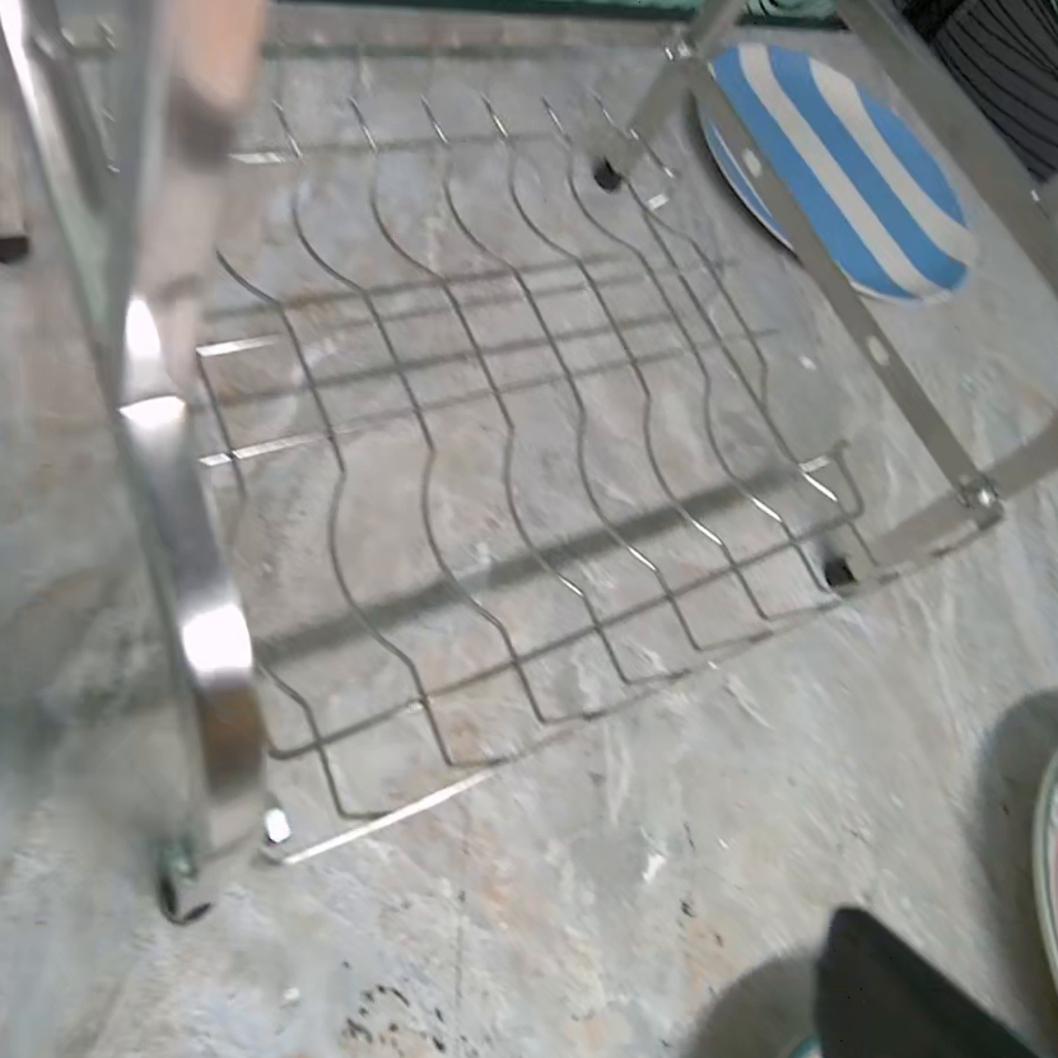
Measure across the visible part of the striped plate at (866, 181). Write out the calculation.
Physical span ~ 19.8 cm
Edges: (764, 45), (945, 293)
Apparent span = sqrt((945 - 764)**2 + (293 - 45)**2) = 307 px
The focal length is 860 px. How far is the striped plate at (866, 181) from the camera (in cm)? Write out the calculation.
Distance = focal length * physical span / apparent span = 860 * 19.8 / 307 = 55.5 cm
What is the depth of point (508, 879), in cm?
28.2
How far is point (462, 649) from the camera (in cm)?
31.4
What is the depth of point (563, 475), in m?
0.37
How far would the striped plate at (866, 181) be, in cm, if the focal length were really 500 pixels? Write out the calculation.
Distance = focal length * physical span / apparent span = 500 * 19.8 / 307 = 32.2 cm
